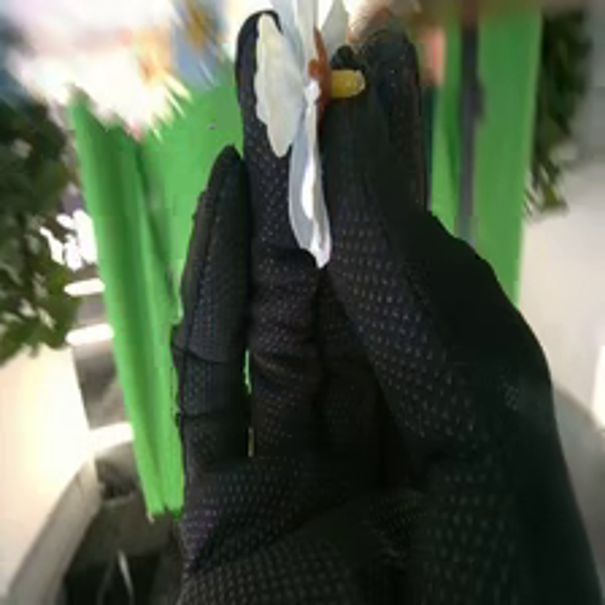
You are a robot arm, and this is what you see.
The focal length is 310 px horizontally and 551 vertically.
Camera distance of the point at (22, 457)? 2.40 m
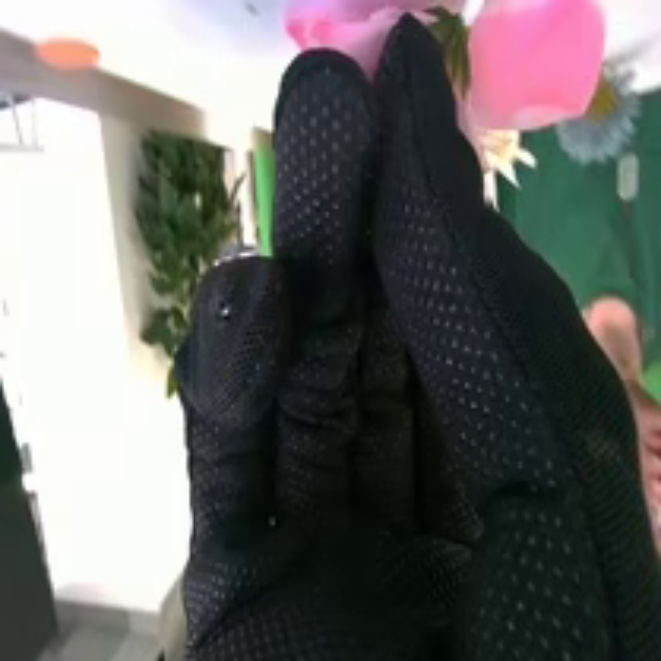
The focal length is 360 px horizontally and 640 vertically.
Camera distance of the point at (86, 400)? 2.56 m
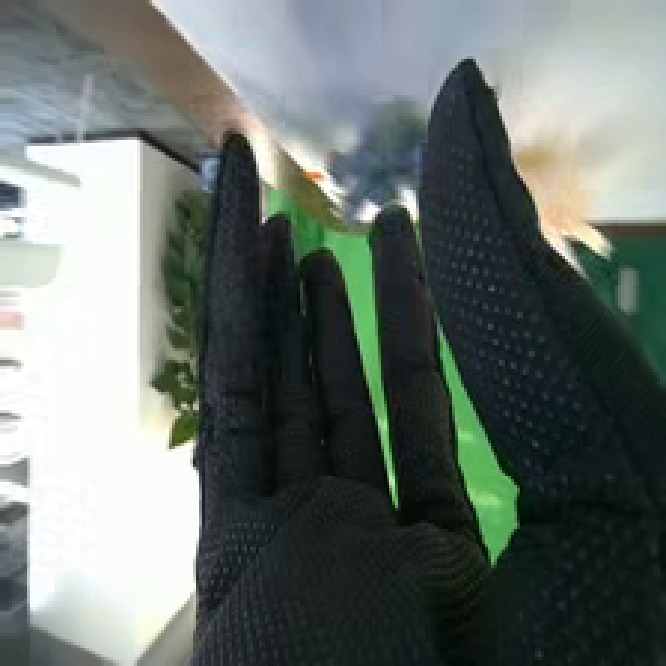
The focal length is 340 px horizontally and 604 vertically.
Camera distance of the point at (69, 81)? 1.80 m
